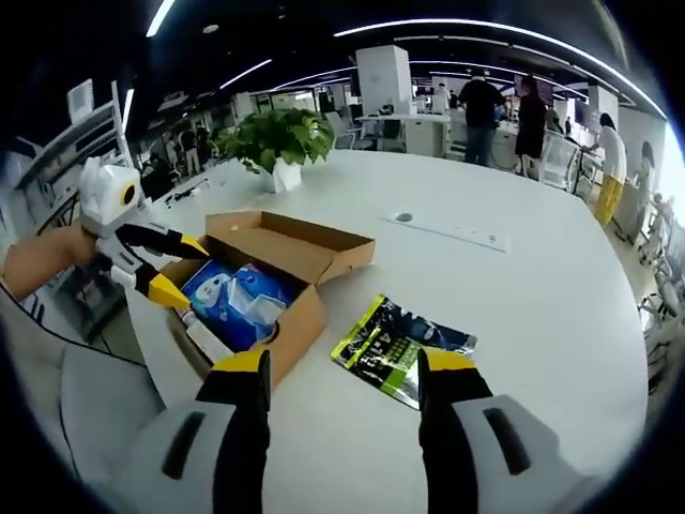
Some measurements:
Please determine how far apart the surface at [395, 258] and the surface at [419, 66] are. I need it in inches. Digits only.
263.6
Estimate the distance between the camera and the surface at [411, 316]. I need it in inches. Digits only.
11.8
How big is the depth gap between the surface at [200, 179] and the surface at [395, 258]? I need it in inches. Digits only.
34.4
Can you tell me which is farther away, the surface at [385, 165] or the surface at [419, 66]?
surface at [419, 66]
